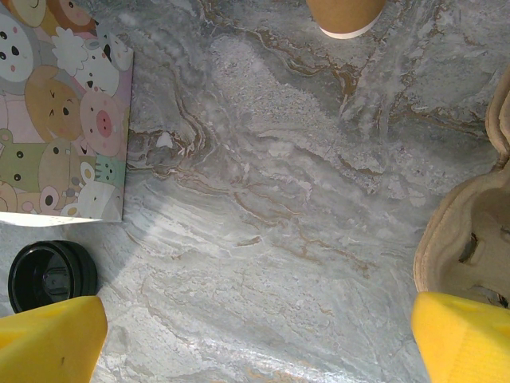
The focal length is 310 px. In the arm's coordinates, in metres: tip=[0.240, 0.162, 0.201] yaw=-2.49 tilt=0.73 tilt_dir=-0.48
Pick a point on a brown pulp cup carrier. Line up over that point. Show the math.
Brown pulp cup carrier: at (449, 241)
Going straight down, the gripper lands at: (336, 273)
Offset right in the picture ≈ 0.075 m
Offset up in the picture ≈ 0.023 m
Picture right, in the arm's axes = (cos(yaw), sin(yaw)) = (cos(-2.49), sin(-2.49)) = (-0.795, -0.606)
Picture up, in the arm's axes = (-sin(yaw), cos(yaw)) = (0.606, -0.795)
Move = offset right * picture right + offset up * picture up = 0.075 * (-0.795, -0.606) + 0.023 * (0.606, -0.795) = (-0.046, -0.064) m
New position = tip + move = (0.240, 0.162) + (-0.046, -0.064) = (0.194, 0.098) m
Distance to move = sqrt((-0.046)^2 + (-0.064)^2) = 0.079 m
Already lined up (within 0.02 m)? 0.079 >= 0.02, so no
